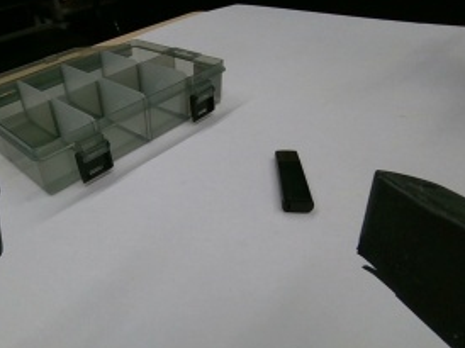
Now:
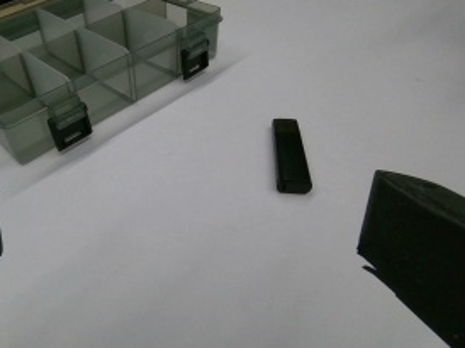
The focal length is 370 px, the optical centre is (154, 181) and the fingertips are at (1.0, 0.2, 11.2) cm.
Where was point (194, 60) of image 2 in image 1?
[202, 104]
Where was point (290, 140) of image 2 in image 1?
[292, 168]
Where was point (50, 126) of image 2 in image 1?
[77, 160]
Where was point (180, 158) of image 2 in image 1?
[193, 187]
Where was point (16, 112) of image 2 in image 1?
[49, 147]
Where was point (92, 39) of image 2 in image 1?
[112, 87]
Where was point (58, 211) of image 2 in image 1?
[84, 233]
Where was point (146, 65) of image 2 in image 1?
[158, 110]
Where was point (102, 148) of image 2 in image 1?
[122, 180]
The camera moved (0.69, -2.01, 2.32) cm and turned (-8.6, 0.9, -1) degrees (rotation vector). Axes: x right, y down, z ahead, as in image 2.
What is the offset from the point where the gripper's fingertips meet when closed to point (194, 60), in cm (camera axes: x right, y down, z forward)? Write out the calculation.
In image 1: (202, 104)
Lens distortion: small
Corrected for the turn = (202, 104) rotated by (8.6, -0.9, 1) degrees = (200, 45)
Disparity in y = 45 - 60 = -15 px
Pixels from centre = 45 - 181 = -136 px
Depth = (focal length · move down - pixels from centre · move ahead) / disparity = (370 · (-2.01) - (-136) · 2.32) / (-15) = (-743.7 - (-315.52)) / (-15) = -428.18 / (-15) = 28.5 cm
Right of the camera = (x - centre x) · depth / focal length = (194 - 154) · 28.5 / 370 = 3.1 cm
Down from the camera = (y - centre y) · depth / focal length = (60 - 181) · 28.5 / 370 = -9.3 cm
Offset = (right, down, depth) - fingertips = (3.1, -9.3, 28.5) - (1.0, 0.2, 11.2) = (2.1, -9.5, 17.3) cm
Between the fingers? no
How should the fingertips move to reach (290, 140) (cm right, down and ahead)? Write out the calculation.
In image 1: (292, 168)
Lens distortion: small
Corrected for the turn = (292, 168) rotated by (8.6, -0.9, 1) degrees = (288, 114)
Disparity in y = 114 - 140 = -26 px
Pixels from centre = 114 - 181 = -67 px
Depth = (focal length · move down - pixels from centre · move ahead) / disparity = (370 · (-2.01) - (-67) · 2.32) / (-26) = (-743.7 - (-155.44)) / (-26) = -588.26 / (-26) = 22.6 cm
Right of the camera = (x - centre x) · depth / focal length = (290 - 154) · 22.6 / 370 = 8.3 cm
Down from the camera = (y - centre y) · depth / focal length = (140 - 181) · 22.6 / 370 = -2.5 cm
Offset = (right, down, depth) - fingertips = (8.3, -2.5, 22.6) - (1.0, 0.2, 11.2) = (7.3, -2.7, 11.4) cm
Between the fingers? no
